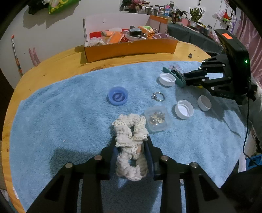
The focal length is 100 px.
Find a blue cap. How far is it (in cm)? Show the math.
Position in the image: (118, 97)
Opposite edges: (108, 96), (128, 96)
Apparent size = 128 - 108 = 20 px
Physical size ~ 3.2 cm
Distance from the camera = focal length * physical size / apparent size = 100 * 3.2 / 20 = 16.0 cm
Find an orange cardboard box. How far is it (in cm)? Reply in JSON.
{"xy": [131, 47], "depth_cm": 21.4}
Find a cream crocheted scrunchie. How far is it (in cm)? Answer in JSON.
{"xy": [129, 131], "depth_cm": 11.4}
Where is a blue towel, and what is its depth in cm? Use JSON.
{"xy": [65, 114], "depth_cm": 13.9}
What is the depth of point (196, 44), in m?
0.648
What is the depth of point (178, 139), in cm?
13.2
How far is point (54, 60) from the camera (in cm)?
24.2
